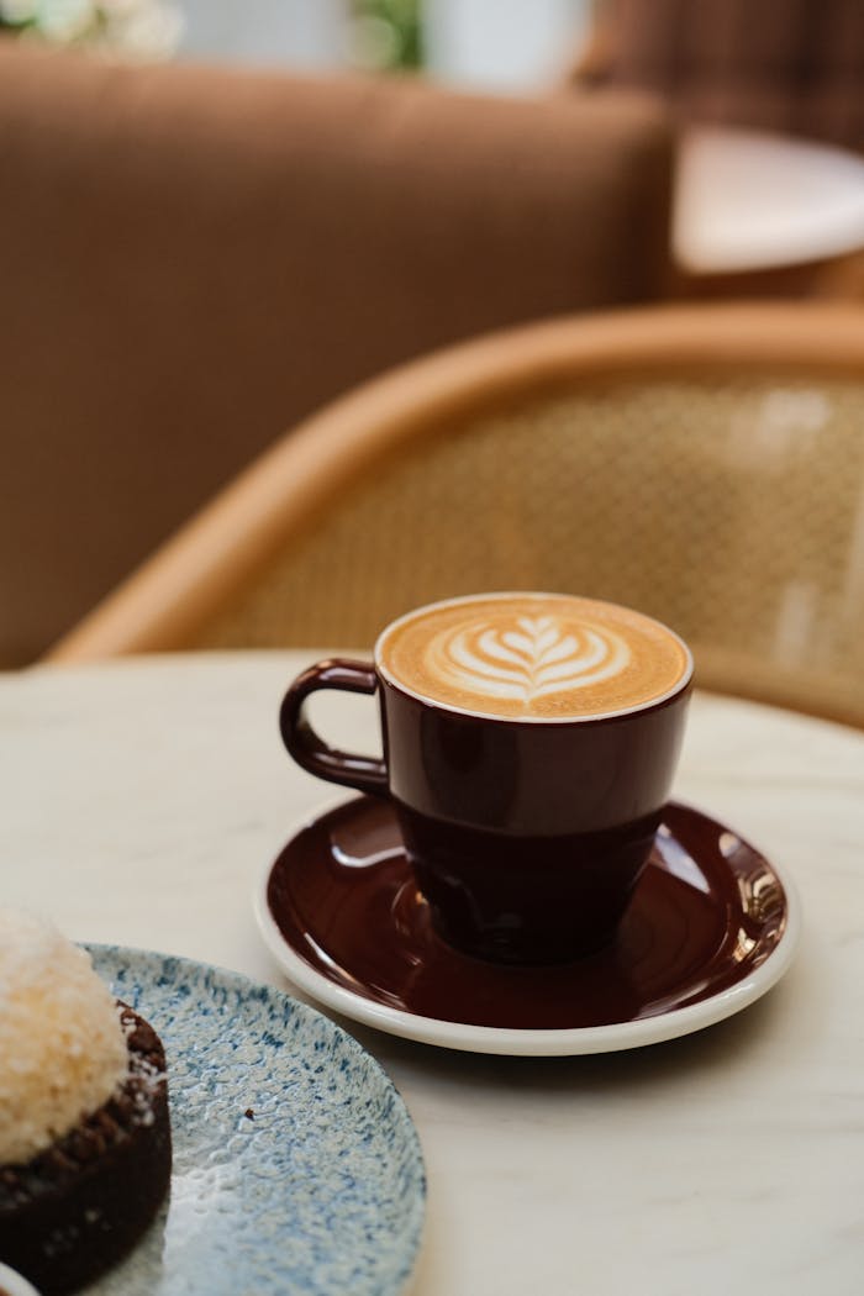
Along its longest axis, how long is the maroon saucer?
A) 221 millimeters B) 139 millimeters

B)

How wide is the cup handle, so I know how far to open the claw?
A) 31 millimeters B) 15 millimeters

A)

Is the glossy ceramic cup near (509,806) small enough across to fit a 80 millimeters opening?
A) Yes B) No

B)

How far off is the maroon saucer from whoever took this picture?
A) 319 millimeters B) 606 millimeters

B)

